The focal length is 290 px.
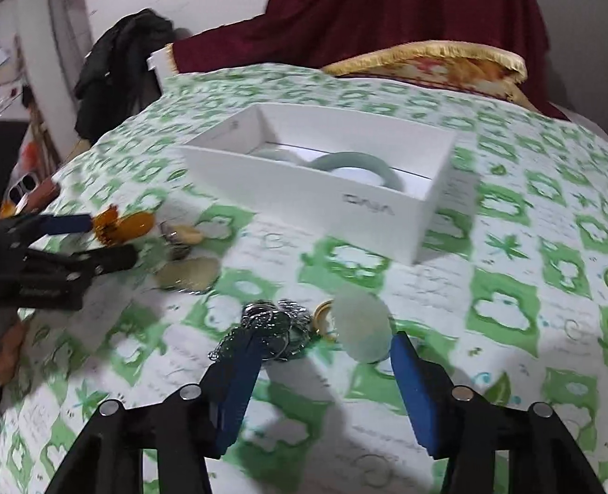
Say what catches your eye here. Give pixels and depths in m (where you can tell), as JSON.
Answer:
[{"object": "small gold ring", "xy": [320, 318]}, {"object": "pale round jade disc", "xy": [361, 328], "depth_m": 0.119}, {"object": "green jade bangle", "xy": [356, 164]}, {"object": "white open box", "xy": [328, 185], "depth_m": 0.145}]

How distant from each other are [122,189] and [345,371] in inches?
11.23

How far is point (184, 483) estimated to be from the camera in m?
0.040

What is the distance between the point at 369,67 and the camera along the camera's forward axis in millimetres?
405

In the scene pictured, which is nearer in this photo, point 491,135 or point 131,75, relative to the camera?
point 491,135

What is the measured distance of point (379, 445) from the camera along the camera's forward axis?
9.0 centimetres

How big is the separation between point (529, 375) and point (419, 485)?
0.072 meters

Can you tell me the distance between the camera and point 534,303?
11.8 centimetres

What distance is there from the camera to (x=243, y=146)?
0.258m

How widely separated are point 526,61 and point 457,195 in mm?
336

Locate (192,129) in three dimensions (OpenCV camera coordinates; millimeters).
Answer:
(-150, -157, 340)

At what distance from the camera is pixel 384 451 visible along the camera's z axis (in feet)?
0.287

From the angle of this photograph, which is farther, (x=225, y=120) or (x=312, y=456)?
(x=225, y=120)

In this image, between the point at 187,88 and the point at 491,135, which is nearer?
the point at 491,135

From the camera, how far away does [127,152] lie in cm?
34.1

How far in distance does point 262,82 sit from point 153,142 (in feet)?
0.793

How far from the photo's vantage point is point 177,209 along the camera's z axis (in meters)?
0.216

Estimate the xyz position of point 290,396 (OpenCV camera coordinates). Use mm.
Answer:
(-7, 63, 110)
